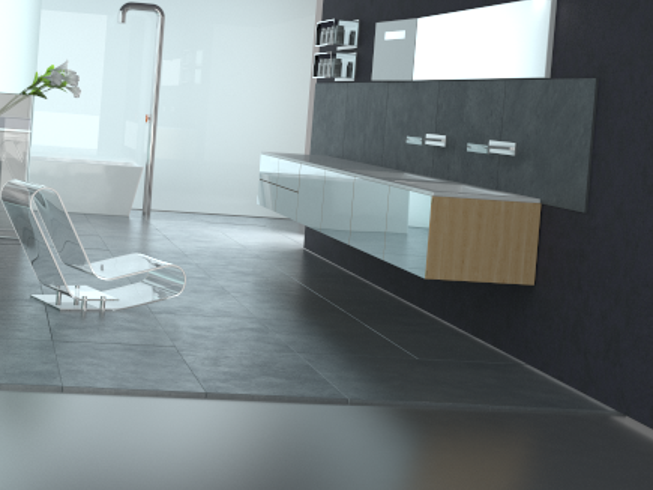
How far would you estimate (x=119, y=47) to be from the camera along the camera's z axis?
18076 millimetres

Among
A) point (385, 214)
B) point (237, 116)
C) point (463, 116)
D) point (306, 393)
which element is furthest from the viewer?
point (237, 116)

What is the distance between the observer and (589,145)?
8.10 meters

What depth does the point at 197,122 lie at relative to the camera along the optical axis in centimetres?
1846

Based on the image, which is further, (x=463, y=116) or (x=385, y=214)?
(x=463, y=116)

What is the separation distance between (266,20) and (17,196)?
974cm

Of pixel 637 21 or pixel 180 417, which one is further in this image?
pixel 637 21

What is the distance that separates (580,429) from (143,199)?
11223 mm

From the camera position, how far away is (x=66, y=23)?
17.9 m

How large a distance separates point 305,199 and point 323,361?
3.73 meters

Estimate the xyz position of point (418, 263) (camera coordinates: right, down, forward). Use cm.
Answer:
(59, 12, 878)

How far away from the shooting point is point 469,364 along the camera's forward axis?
8.74 metres

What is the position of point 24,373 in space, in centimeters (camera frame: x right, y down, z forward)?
(-164, 70, 716)

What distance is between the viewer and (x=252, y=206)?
18.8 m

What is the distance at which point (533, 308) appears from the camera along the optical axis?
348 inches

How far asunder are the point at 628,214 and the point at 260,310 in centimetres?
342

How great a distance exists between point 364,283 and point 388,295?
0.72 meters

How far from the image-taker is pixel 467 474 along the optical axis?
20.0 feet

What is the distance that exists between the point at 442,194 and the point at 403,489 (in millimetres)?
3183

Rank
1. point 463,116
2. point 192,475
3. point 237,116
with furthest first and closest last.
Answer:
point 237,116 > point 463,116 > point 192,475

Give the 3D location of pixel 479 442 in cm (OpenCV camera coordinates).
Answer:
(74, 96, 671)

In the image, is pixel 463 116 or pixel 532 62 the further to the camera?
pixel 463 116

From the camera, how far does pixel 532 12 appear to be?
8.97 metres
